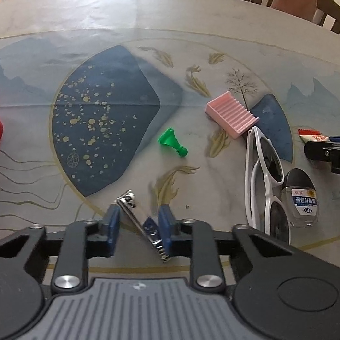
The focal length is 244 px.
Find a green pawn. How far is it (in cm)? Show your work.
Pixel: (172, 142)
Edges: (163, 132), (186, 156)
Apparent size = sqrt((186 - 163)^2 + (156 - 132)^2) = 33 px
Physical size: about 2.7 cm
Depth = focal length * physical size / apparent size = 244 * 2.7 / 33 = 20.0 cm
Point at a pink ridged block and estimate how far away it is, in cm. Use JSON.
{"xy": [232, 113], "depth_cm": 21.9}
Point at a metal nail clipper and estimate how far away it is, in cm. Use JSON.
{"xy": [145, 225], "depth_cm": 15.9}
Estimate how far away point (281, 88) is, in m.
0.259
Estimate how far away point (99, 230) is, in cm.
10.4
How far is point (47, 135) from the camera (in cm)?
20.4
